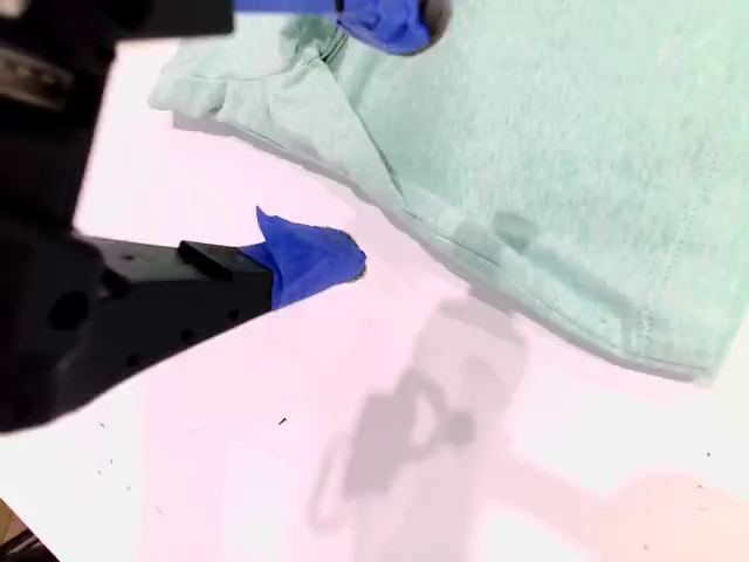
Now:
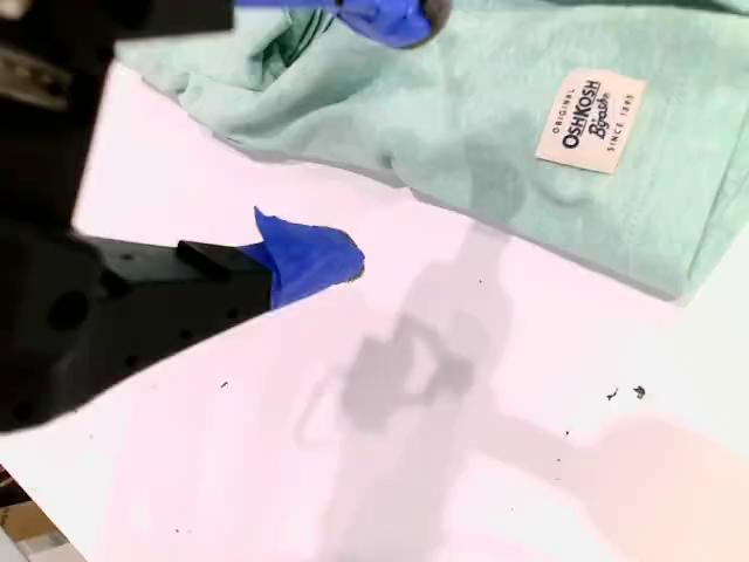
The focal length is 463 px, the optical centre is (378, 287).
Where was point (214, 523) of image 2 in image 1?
out of view
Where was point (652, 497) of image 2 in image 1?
out of view
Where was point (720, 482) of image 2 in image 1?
out of view
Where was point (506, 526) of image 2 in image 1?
out of view
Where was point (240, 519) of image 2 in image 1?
out of view
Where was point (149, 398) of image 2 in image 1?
[185, 453]
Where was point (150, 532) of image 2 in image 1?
out of view
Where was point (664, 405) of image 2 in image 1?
out of view
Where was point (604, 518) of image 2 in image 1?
out of view
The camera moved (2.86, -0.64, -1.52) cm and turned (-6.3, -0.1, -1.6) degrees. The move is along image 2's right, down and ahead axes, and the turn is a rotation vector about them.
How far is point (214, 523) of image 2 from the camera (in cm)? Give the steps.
Match in image 1: out of view, so can't triangulate
Estimated depth ≈ 23.2 cm
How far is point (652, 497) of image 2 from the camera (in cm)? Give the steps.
Match in image 1: out of view, so can't triangulate
Estimated depth ≈ 14.6 cm
